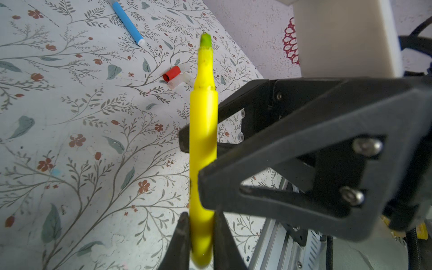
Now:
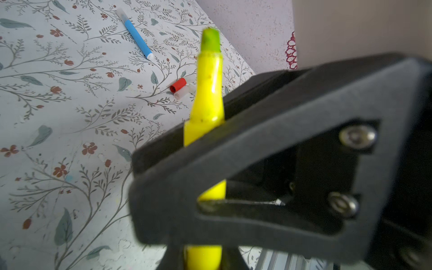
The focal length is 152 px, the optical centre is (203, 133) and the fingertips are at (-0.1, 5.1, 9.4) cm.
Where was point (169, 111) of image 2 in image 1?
[162, 101]
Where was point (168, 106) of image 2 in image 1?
[162, 96]
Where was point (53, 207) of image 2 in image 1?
[38, 203]
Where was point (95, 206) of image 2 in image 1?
[85, 201]
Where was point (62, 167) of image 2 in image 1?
[47, 160]
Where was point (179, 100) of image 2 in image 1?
[173, 90]
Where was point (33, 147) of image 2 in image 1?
[13, 139]
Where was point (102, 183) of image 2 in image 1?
[92, 176]
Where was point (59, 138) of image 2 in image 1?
[43, 130]
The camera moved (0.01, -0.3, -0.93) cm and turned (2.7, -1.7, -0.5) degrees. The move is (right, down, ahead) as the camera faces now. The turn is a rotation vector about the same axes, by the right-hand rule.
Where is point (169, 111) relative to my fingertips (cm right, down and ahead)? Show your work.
Same point in image 1: (162, 101)
Lens distortion: small
With the camera's turn undone = (162, 101) rotated by (-2.7, 1.7, 0.5) degrees = (167, 108)
Disparity in y = 108 − 111 = -3 px, too small to triangulate
Depth ≈ 28.8 cm
Right of the camera ≈ -6.5 cm
Down from the camera ≈ -3.9 cm
From the fingertips = (right, down, depth) − fingertips = (-6.5, -3.9, 28.8) − (-0.1, 5.1, 9.4) = (-6.4, -9.0, 19.4) cm
If I closed now, would that point be between the fingertips? no
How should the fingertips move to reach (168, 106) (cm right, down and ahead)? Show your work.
Same point in image 1: (162, 96)
Lens distortion: small
With the camera's turn undone = (162, 96) rotated by (-2.7, 1.7, 0.5) degrees = (167, 103)
Disparity in y = 103 − 106 = -3 px, too small to triangulate
Depth ≈ 29.2 cm
Right of the camera ≈ -6.7 cm
Down from the camera ≈ -4.7 cm
From the fingertips = (right, down, depth) − fingertips = (-6.7, -4.7, 29.2) − (-0.1, 5.1, 9.4) = (-6.6, -9.8, 19.8) cm
If I closed now, would that point be between the fingertips? no
